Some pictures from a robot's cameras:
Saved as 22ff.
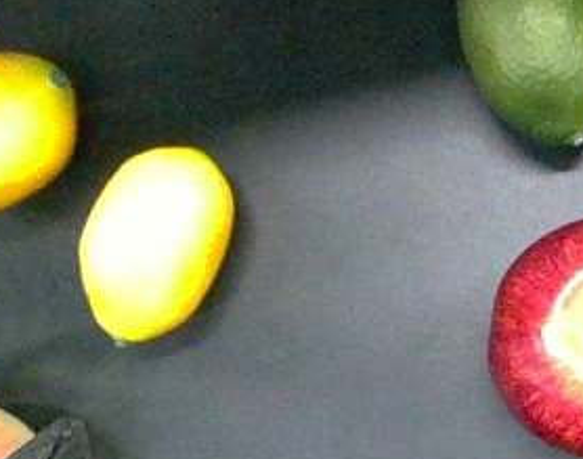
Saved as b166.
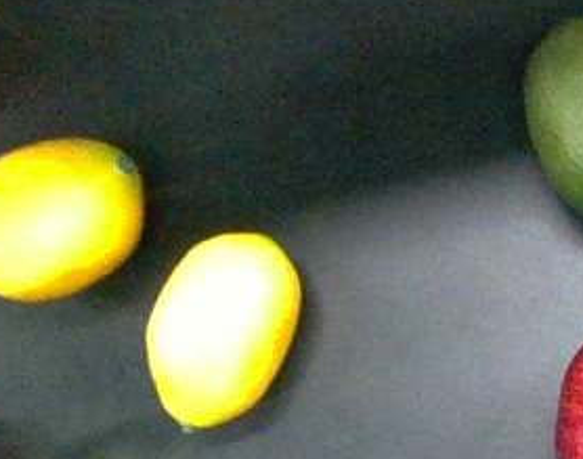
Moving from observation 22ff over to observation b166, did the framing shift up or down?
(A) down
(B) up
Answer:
B
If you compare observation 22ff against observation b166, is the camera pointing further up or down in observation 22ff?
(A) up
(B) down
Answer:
B
